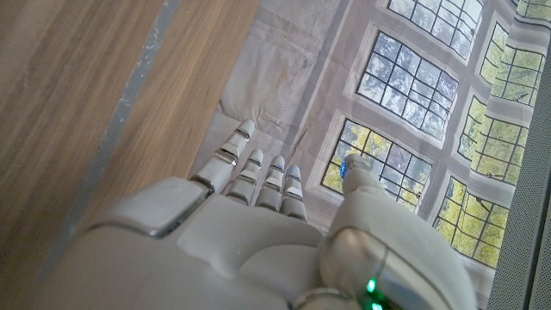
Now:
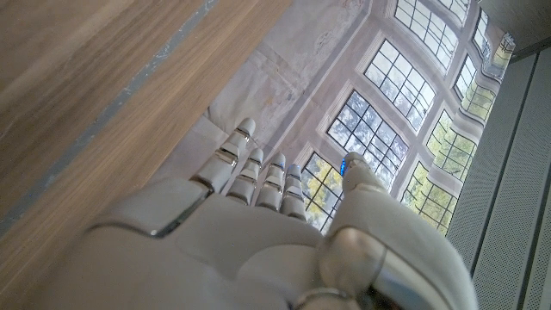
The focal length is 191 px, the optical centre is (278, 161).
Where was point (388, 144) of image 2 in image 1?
[433, 85]
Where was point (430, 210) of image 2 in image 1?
[495, 150]
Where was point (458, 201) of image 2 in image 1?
[531, 131]
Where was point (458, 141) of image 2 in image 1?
[519, 58]
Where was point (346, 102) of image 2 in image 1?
[373, 50]
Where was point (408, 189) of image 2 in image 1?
[465, 133]
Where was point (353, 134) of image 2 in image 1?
[388, 85]
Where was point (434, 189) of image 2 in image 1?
[495, 125]
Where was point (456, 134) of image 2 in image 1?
[515, 50]
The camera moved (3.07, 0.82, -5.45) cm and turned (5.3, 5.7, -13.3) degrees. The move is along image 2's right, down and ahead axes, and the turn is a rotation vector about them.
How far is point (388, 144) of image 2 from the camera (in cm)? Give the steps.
Match in image 1: (433, 85)
Lens distortion: small, but non-square pixels can throw off triangulation
Estimated depth: about 61.3 cm
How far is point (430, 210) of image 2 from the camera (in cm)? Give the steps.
Match in image 1: (495, 150)
Lens distortion: small
With the camera's turn undone = (495, 150) rotated by (-5.3, -5.7, 13.3) degrees = (453, 212)
Shift in x = 453 - 430 = 23 px
Pixels from centre = 453 - 278 = 175 px
Depth = (focal length * move right - pixels from centre * move ahead) / shift = (191 * 3.07 - 175 * (-5.45)) / 23 = (586.37 - (-953.75)) / 23 = 1540.12 / 23 = 67.0 cm
